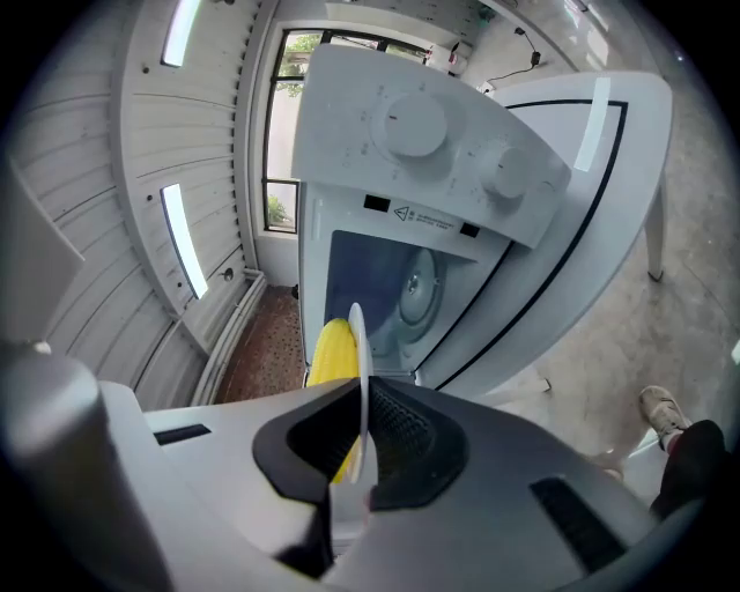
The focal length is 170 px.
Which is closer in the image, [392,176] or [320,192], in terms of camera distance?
[392,176]

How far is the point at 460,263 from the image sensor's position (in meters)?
0.225

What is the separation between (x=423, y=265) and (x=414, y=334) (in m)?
0.139

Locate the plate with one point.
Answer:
(362, 348)

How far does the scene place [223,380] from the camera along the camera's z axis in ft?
6.293

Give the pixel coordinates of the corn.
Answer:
[332,348]

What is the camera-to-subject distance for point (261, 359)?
2360mm

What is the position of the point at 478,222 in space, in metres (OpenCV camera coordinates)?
(0.093, -0.061, 0.130)

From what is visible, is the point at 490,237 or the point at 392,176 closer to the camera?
the point at 392,176

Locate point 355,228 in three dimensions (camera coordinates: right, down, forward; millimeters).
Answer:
(-14, -63, 164)

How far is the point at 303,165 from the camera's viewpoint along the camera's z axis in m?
0.099

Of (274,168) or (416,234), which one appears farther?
(274,168)

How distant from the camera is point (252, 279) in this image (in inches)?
122.70

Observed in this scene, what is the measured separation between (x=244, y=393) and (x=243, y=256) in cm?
243.6

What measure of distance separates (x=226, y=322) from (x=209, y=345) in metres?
0.566

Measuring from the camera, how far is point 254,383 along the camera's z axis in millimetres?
2066

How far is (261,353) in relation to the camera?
2.423 meters

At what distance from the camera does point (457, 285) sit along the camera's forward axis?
0.238m

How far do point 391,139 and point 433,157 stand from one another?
1.21 inches
